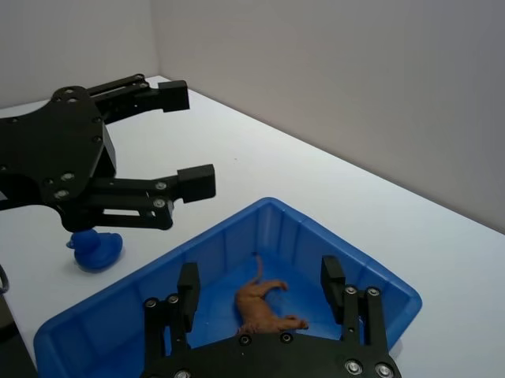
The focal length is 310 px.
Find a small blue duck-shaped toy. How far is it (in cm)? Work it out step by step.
Location: (95, 250)
Edges: (90, 272), (97, 232)
Span in the image = sqrt((97 - 90)^2 + (272 - 232)^2) = 41 px
Real span ≈ 4.6 cm
Distance = focal length * real span / span in the image = 310 * 4.6 / 41 = 34.8 cm
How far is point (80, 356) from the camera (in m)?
0.242
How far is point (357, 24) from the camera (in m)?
0.440
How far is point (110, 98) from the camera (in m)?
0.184
